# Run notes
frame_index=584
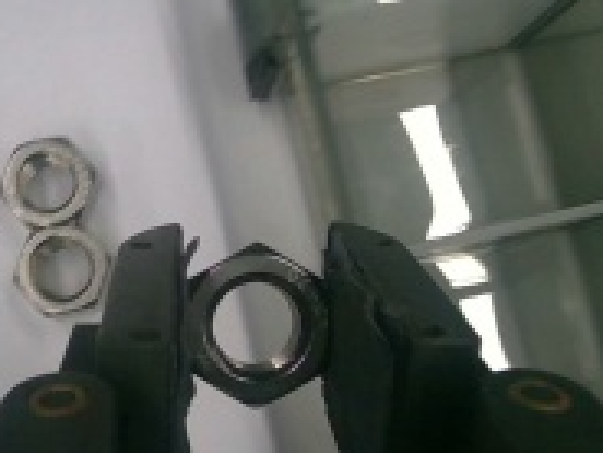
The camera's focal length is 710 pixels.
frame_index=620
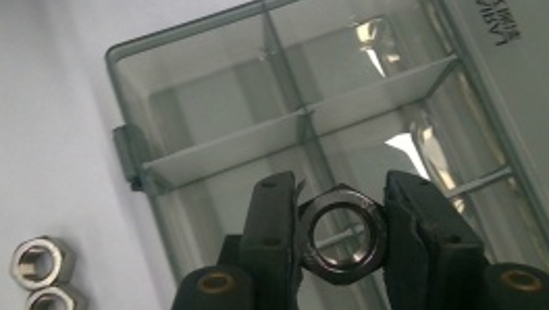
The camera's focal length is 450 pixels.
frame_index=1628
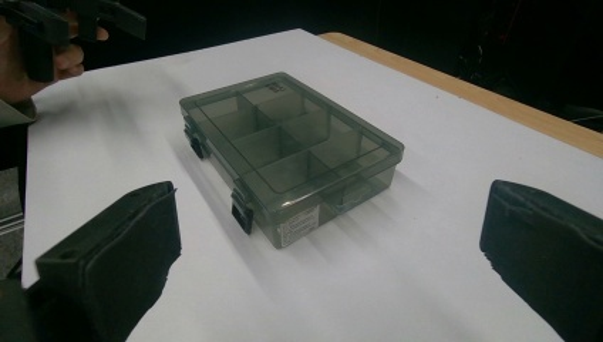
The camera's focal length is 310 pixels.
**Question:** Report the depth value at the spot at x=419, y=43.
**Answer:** The camera is 147.9 cm from the spot at x=419, y=43.

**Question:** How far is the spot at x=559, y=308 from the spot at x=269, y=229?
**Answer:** They're about 18.3 cm apart.

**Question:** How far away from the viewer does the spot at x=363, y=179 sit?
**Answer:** Roughly 24.9 cm from the viewpoint.

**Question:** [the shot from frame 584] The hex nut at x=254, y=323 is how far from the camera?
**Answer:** 17.9 cm, roughly.

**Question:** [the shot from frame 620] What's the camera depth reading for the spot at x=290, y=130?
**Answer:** The spot at x=290, y=130 sits about 18.5 cm away.

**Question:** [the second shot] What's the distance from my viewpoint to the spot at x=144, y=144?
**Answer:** Its depth is about 18.6 cm.

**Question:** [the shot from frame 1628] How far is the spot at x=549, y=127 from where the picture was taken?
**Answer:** The spot at x=549, y=127 sits about 39.9 cm away.

